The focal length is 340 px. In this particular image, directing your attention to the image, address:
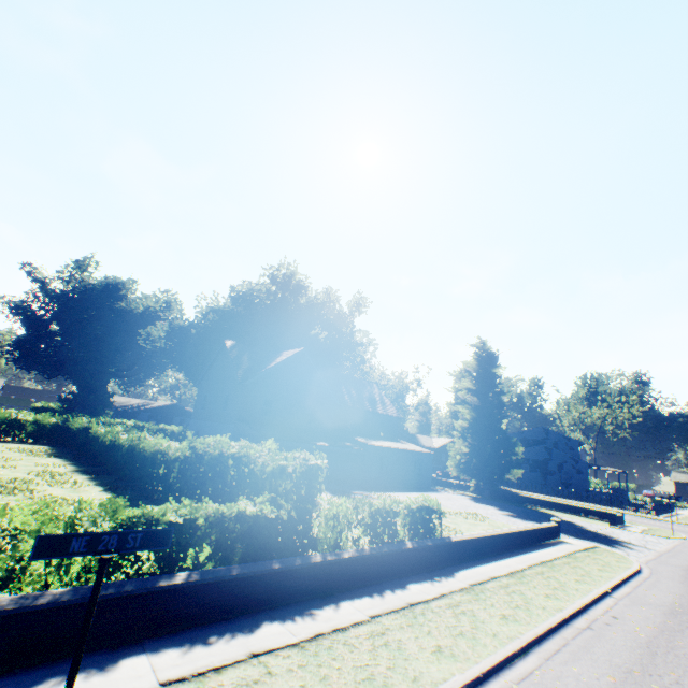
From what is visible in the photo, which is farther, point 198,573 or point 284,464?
point 284,464

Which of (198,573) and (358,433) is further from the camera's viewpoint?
(358,433)

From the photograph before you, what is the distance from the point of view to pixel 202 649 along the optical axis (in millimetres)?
5320

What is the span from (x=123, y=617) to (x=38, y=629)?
105 centimetres

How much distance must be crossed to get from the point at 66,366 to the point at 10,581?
71.2m

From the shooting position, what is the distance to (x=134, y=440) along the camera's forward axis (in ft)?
62.3

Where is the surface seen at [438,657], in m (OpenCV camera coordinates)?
(1.62, 5.41, 5.94)

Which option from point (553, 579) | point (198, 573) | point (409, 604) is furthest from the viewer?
point (553, 579)

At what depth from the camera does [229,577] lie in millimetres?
6488

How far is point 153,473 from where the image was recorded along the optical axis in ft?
50.8

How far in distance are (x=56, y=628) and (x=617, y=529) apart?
102ft

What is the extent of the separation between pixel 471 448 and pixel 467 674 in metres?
30.2

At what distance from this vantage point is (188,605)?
6.00 metres

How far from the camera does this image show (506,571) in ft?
36.6

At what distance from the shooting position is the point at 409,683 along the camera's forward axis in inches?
204

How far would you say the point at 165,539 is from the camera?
10.3 ft

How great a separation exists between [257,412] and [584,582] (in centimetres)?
2342

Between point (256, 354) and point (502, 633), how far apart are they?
29.8 m

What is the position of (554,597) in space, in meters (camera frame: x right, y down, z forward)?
(5.77, 6.95, 9.45)

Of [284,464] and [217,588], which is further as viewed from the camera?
[284,464]

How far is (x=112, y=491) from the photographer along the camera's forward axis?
15.1 metres

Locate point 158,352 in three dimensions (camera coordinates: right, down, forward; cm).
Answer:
(-2604, 113, 4831)

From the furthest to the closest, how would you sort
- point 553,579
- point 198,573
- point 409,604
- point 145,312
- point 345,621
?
point 145,312 > point 553,579 > point 409,604 > point 345,621 > point 198,573
